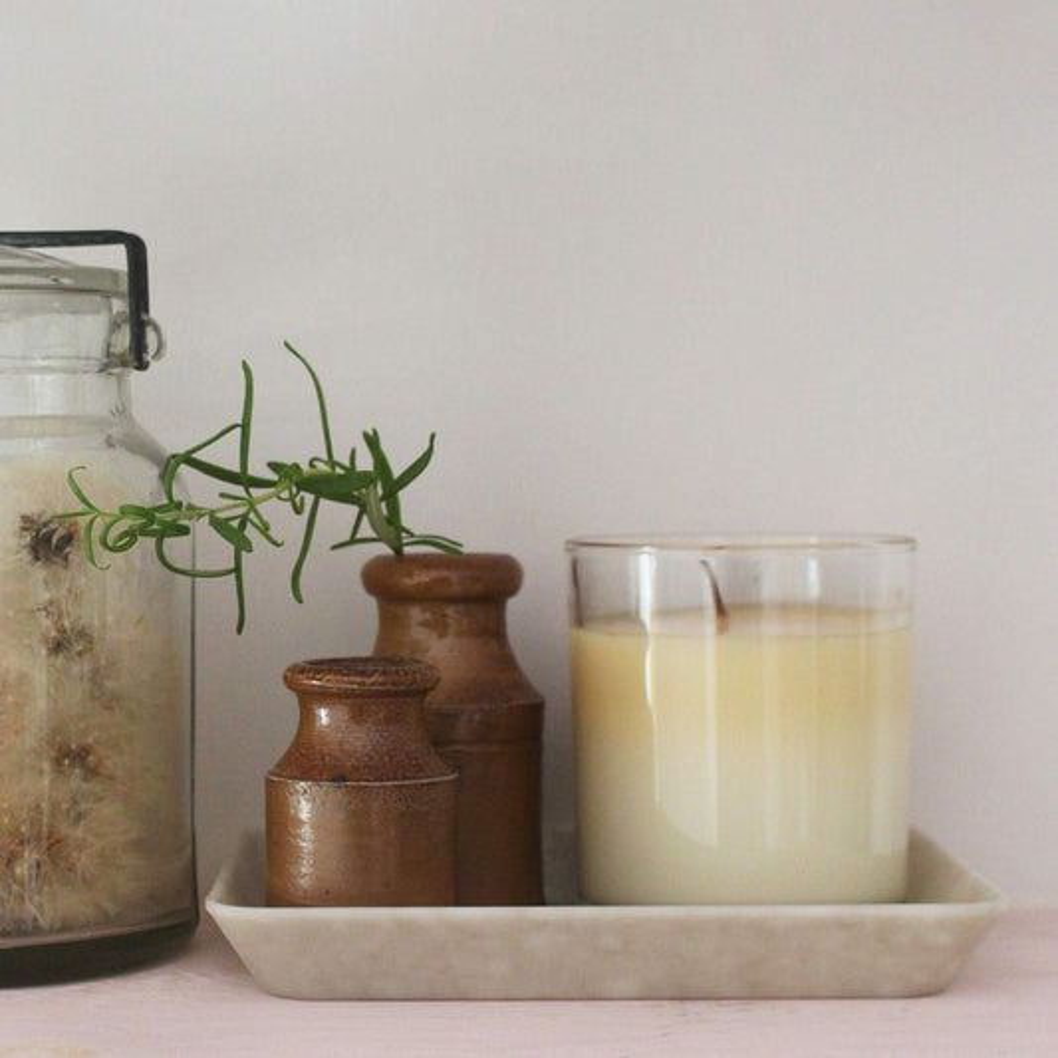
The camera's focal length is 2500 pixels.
Quick sanity check: the marble desk tray located at (606, 939) more than 0.9 meters out from the camera?
a) No b) Yes
a)
How distant is the tall brown ceramic jar located at (473, 709) from the marble desk tray located at (606, 939)?
a) 0.135 meters b) 0.415 meters c) 0.077 meters d) 0.237 meters
c)
Distance of pixel (235, 219) from the lens?
a) 0.686 meters b) 0.406 meters
a)
